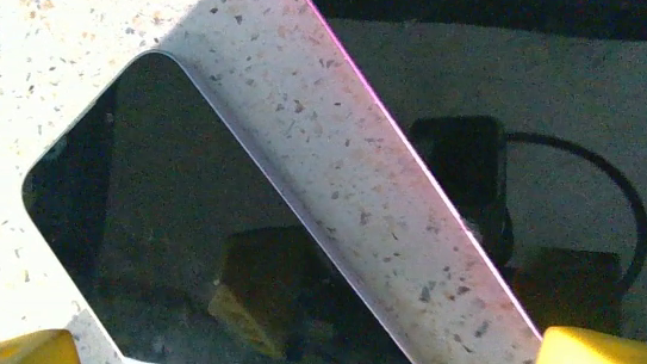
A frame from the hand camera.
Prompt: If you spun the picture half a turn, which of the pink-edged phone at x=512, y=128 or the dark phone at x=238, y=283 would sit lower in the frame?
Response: the pink-edged phone

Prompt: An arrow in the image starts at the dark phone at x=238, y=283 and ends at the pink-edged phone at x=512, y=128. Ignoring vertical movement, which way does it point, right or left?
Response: right

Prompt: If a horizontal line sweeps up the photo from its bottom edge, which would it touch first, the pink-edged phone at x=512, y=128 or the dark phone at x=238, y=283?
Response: the dark phone

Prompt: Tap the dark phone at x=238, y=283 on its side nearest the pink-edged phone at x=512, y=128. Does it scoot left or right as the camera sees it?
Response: left

